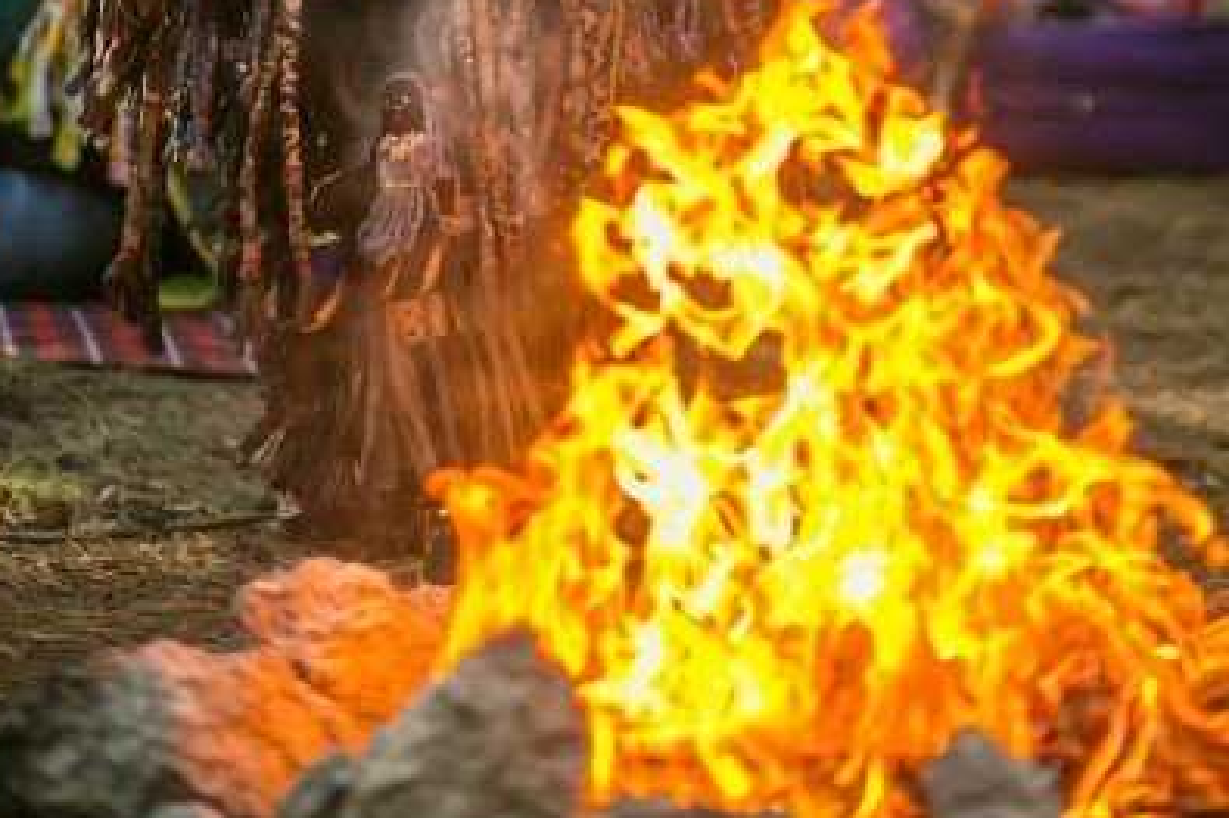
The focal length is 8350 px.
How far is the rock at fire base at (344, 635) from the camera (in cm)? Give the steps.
Edge pixels: (252, 580), (409, 700)
Real span: about 19.6 cm
Apparent span = sqrt((409 - 252)^2 + (700 - 580)^2) = 198 px
Depth = focal length * real span / apparent span = 8350 * 19.6 / 198 = 826.6 cm
